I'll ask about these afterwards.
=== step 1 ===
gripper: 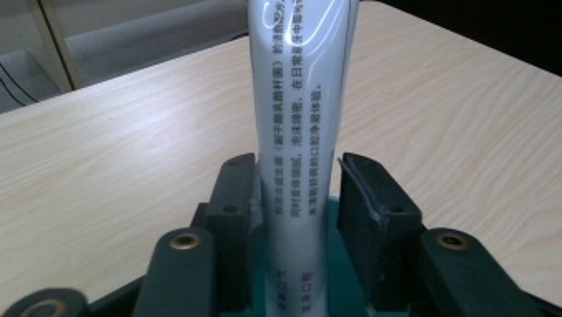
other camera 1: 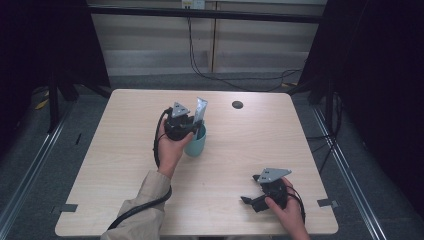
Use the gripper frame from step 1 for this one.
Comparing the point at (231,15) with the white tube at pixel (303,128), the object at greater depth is the point at (231,15).
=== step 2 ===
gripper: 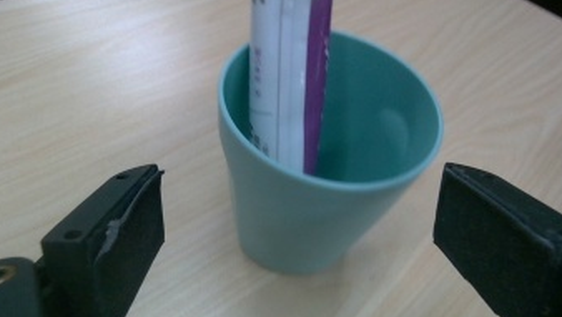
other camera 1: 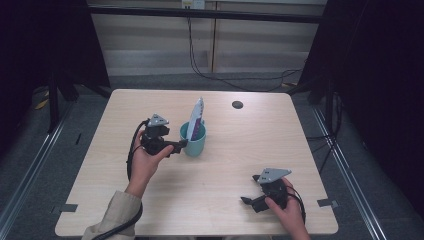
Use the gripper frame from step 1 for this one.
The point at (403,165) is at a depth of 29 cm.
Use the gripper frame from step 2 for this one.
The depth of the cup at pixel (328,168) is 21 cm.
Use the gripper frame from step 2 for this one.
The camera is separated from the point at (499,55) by 37 cm.
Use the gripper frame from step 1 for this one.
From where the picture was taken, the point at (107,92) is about 33 cm away.
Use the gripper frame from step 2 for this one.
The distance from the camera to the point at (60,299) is 6 cm.
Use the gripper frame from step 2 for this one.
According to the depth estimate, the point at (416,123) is 16 cm from the camera.
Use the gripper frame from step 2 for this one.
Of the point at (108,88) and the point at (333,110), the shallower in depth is the point at (333,110).
